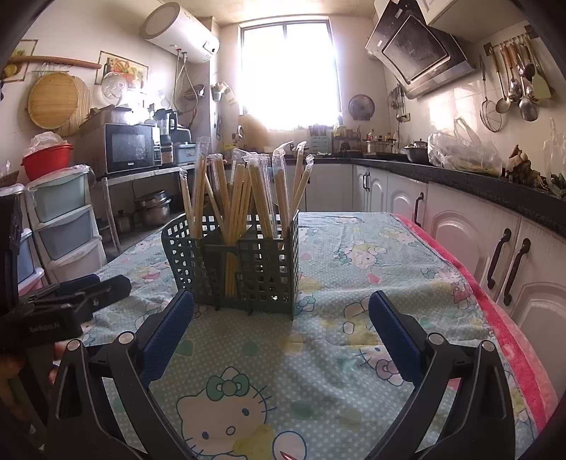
Query: What is the Euclidean distance between the surface at (x=309, y=264) and the surface at (x=344, y=195) in inches?
Result: approximately 60 inches
Query: Can you tell me whether the surface at (x=344, y=195) or the surface at (x=320, y=219) is closer to the camera?
Result: the surface at (x=320, y=219)
Query: By how much does the camera's distance to the surface at (x=357, y=217) exceed its distance to the surface at (x=309, y=264) in inches?
Result: approximately 10 inches
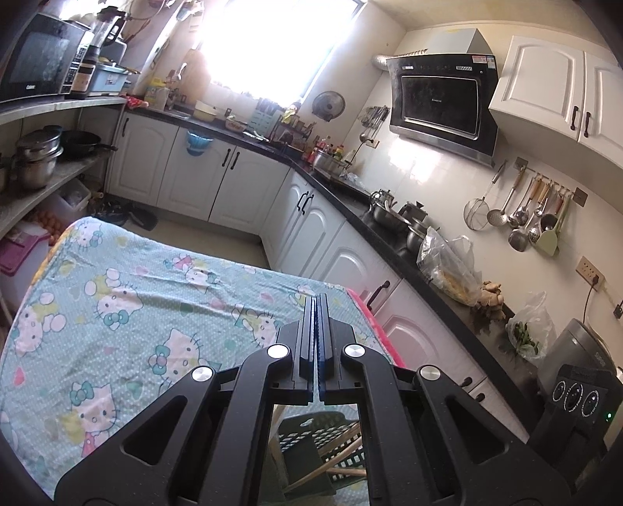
Query: What is the Euclidean distance between the surface at (x=178, y=299) and the surface at (x=363, y=170) in inches?
Result: approximately 69 inches
Query: Can you tell me whether the surface at (x=477, y=272) or the surface at (x=135, y=317) is closer to the camera?
Result: the surface at (x=135, y=317)
Query: By how much does the camera's distance to the surface at (x=178, y=299) exceed its distance to the surface at (x=379, y=373) in inches?
Result: approximately 12 inches
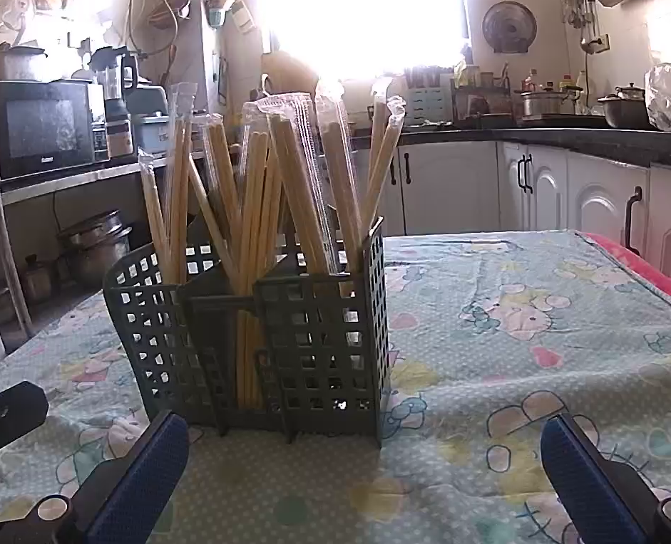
Query: What is the Euclidean distance between the surface at (x=88, y=130) and the surface at (x=555, y=69) in inches?
Result: approximately 85 inches
Query: Can you tell me whether the surface at (x=374, y=256) or the surface at (x=538, y=76) is closer to the camera?
Result: the surface at (x=374, y=256)
Query: By how much does the camera's distance to the surface at (x=555, y=69) exceed its distance to the surface at (x=555, y=325) in inches?
Result: approximately 62 inches
